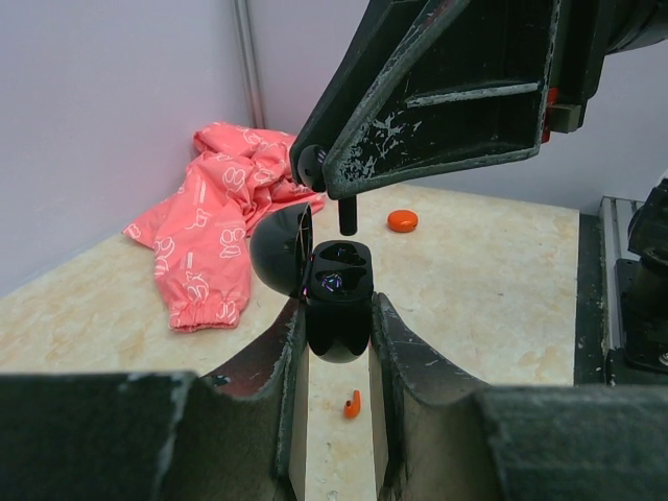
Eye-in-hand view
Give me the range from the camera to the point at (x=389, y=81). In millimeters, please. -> About 118 mm
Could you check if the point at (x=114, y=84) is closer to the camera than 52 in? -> Yes
